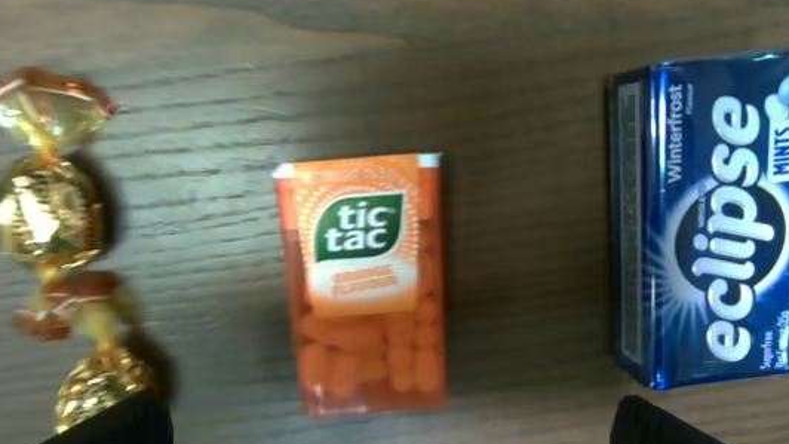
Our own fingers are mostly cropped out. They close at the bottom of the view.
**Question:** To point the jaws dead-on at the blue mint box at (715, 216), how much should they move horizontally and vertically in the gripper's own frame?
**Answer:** Right by 74mm; up by 32mm.

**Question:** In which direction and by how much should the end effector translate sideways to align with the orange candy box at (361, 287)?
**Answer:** Left by 7mm.

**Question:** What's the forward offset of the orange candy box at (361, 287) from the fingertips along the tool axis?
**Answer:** ~27mm.

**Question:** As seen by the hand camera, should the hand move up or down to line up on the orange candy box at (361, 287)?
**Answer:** Up.

